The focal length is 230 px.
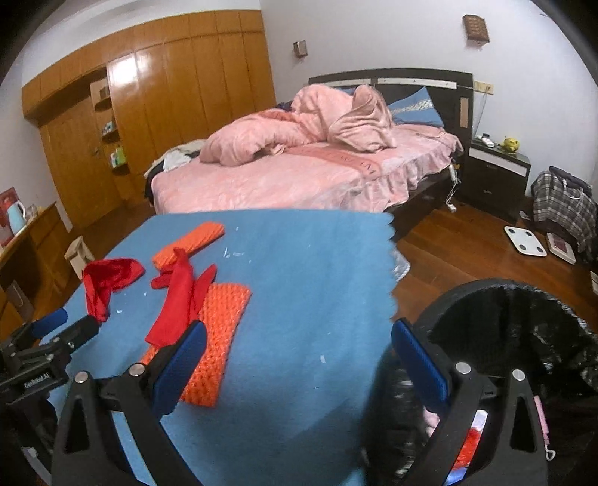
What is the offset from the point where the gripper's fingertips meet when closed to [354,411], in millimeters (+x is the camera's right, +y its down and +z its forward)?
(42, 86, 17)

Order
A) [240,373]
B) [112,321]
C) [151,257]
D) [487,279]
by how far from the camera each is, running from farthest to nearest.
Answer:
[151,257] → [112,321] → [487,279] → [240,373]

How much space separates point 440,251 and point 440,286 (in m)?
0.261

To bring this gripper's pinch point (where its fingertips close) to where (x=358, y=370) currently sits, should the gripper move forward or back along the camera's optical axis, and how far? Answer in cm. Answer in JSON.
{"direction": "forward", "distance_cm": 4.6}

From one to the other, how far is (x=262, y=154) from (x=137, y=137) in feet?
7.607

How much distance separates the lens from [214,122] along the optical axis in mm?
2632

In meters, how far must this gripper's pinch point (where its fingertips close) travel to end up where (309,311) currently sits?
0.109

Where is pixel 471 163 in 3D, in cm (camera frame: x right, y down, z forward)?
(120.2, -64.3, 116.9)

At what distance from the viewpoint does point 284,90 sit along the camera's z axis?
9.060 ft

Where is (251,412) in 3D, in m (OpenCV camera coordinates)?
(-0.040, 0.129, 0.154)

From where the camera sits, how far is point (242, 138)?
879mm

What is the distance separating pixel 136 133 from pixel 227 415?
3.162 meters

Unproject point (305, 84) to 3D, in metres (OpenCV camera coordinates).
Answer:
(0.081, -2.253, 2.422)

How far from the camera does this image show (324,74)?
211.4 centimetres

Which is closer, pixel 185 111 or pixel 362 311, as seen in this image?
pixel 362 311

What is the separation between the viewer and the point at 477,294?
20.2 centimetres

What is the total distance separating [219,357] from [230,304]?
6.3 centimetres

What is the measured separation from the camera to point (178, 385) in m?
0.072

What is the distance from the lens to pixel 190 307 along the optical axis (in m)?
0.223

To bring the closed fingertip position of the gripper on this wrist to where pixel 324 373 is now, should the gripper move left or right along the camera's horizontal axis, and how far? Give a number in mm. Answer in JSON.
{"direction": "right", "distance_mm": 20}

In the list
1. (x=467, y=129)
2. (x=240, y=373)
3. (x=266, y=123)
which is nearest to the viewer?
(x=240, y=373)

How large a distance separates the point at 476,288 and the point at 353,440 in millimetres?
207

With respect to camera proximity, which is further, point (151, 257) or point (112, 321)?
point (151, 257)

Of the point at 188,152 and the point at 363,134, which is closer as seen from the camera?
the point at 363,134

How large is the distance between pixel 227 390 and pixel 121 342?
0.574 feet

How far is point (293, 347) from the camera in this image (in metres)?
0.202

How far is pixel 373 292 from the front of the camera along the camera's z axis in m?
0.247
